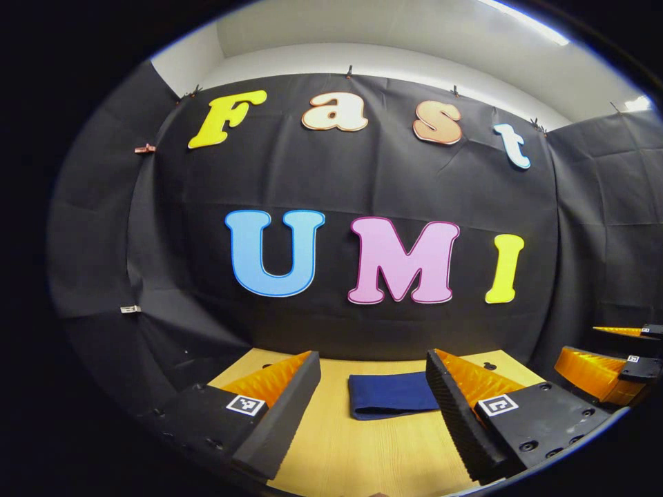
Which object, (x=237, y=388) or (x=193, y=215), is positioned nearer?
(x=237, y=388)

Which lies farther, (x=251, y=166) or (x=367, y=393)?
(x=251, y=166)

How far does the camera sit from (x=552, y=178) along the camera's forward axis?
587 millimetres

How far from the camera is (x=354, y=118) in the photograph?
0.68 metres

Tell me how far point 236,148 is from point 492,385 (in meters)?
0.92

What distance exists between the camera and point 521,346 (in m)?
0.61

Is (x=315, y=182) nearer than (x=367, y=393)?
No

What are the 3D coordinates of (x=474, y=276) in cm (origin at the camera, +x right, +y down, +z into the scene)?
(47.9, 10.9, 62.7)

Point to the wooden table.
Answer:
(362, 449)

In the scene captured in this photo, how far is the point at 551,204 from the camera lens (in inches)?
23.18

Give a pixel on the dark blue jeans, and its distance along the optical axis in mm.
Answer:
[389, 394], 505 mm

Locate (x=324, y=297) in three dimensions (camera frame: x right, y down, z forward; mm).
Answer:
(-26, 176, 682)

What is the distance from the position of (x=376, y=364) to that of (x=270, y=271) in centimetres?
53.5

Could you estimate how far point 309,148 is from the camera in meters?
0.69

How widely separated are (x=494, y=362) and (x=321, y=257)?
2.651 ft

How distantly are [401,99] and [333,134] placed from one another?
0.36 meters

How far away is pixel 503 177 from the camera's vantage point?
0.62 metres

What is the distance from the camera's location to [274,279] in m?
0.69

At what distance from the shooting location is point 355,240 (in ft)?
2.20
